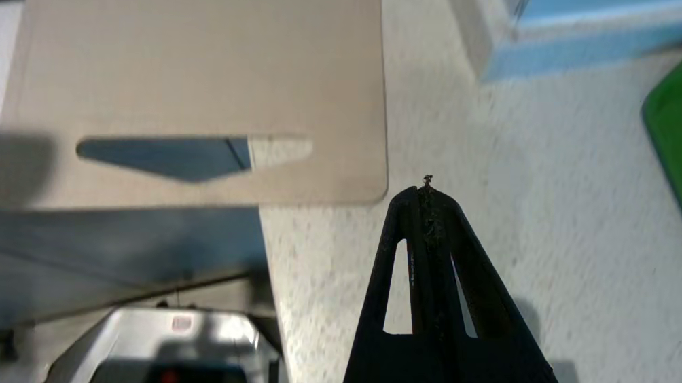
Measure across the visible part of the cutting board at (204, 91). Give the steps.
Actual size ≈ 25.2 cm
Edges: (6, 91), (384, 91)
Apparent size = 384 - 6 = 378 px
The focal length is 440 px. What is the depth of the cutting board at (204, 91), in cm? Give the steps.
Depth = focal length × actual size / apparent size = 440 × 25.2 / 378 = 29.3 cm
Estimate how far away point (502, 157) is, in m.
0.31
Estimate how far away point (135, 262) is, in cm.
71.0
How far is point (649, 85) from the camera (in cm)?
33.5
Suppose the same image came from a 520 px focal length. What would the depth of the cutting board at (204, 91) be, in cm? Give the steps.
Depth = focal length × actual size / apparent size = 520 × 25.2 / 378 = 34.7 cm
